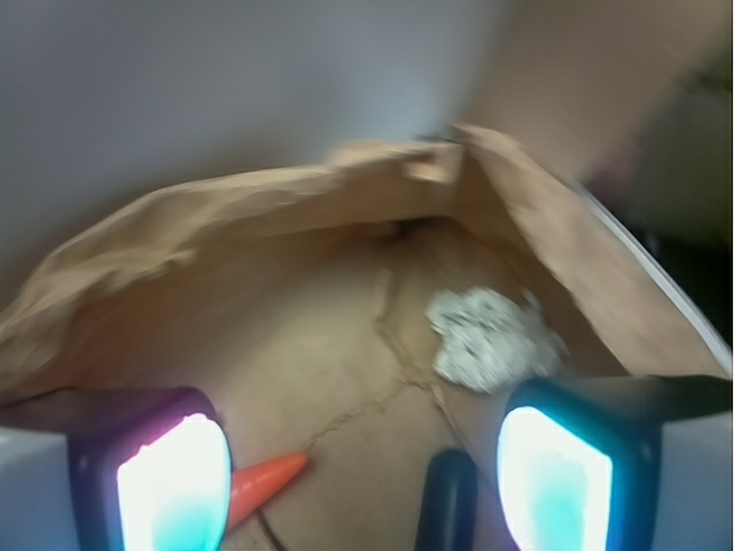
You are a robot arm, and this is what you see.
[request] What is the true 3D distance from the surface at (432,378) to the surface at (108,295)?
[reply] 15.0 cm or so.
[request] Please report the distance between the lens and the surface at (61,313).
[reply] Roughly 9.9 cm.
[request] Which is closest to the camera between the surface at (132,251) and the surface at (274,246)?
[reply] It looks like the surface at (132,251) is nearer.
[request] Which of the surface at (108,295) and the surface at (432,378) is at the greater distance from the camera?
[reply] The surface at (432,378) sits farther back.
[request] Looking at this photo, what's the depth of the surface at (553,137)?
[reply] Approximately 19.5 cm.
